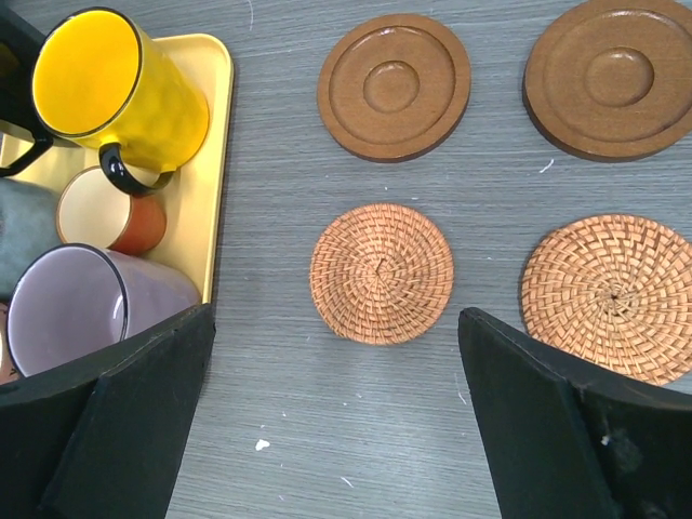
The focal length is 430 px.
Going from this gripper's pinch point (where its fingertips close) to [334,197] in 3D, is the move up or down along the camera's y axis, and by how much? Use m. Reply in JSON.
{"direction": "up", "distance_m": 0.067}

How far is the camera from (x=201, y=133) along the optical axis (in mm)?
332

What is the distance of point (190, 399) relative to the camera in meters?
0.129

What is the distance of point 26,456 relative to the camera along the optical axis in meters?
0.062

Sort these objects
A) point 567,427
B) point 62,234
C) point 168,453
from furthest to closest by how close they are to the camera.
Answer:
point 62,234
point 168,453
point 567,427

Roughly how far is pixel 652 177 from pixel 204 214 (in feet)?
1.010

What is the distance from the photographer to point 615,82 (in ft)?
0.878

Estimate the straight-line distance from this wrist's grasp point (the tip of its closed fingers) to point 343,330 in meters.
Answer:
0.143

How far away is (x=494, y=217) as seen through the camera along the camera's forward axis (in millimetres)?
281

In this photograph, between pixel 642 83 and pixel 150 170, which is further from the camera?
pixel 150 170

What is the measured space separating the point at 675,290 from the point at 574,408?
0.751 ft

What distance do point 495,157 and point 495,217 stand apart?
42 mm

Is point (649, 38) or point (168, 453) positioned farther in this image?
point (649, 38)

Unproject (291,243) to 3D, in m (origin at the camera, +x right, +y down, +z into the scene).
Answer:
(-0.036, -0.015, 0.313)

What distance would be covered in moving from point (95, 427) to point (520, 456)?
0.092 m

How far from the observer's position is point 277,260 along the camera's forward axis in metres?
0.314

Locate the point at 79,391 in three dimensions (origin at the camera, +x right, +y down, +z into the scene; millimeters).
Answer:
(-47, 23, 75)

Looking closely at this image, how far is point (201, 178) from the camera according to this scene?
13.18 inches

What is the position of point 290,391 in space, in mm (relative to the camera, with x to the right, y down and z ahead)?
(-35, 90, 299)

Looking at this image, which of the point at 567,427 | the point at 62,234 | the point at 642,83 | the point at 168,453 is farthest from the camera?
the point at 62,234

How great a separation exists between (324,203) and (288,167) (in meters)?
0.042

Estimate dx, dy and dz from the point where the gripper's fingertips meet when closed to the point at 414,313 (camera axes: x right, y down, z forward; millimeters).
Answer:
(51, 14, 129)

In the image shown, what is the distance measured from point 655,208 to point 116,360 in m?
0.301

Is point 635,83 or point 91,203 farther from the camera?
point 91,203

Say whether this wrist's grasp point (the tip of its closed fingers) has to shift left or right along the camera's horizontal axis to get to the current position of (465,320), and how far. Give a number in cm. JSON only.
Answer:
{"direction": "right", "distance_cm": 4.4}

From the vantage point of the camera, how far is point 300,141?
1.057 ft

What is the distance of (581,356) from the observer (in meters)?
0.253
